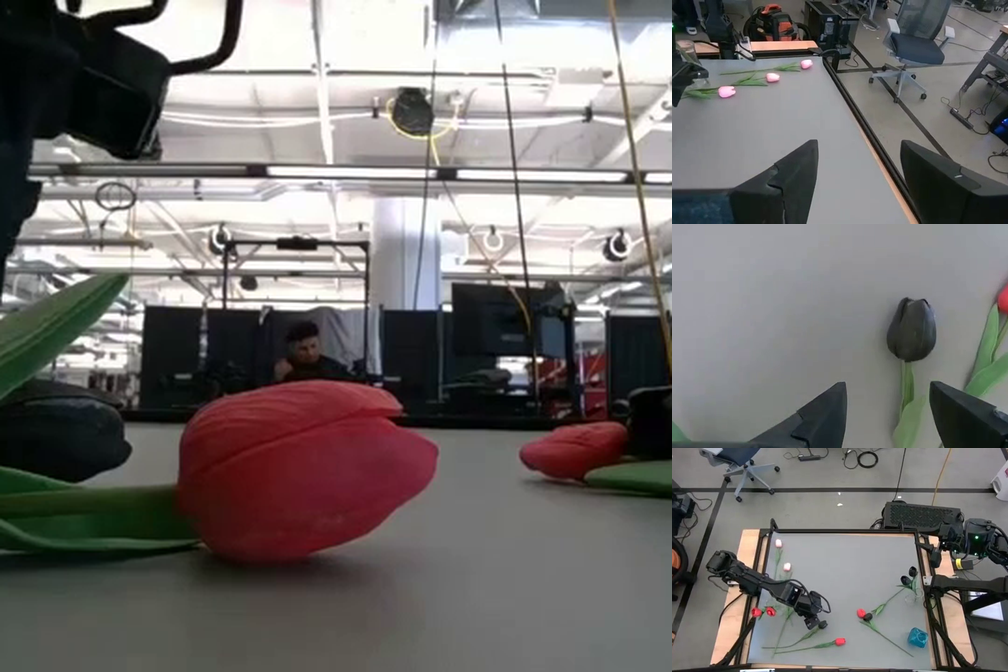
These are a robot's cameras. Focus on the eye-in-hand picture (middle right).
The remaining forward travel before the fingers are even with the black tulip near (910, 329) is 4.7 cm.
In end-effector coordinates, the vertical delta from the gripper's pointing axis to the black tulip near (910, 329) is 2.0 cm up.
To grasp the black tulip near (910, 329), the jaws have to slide right.
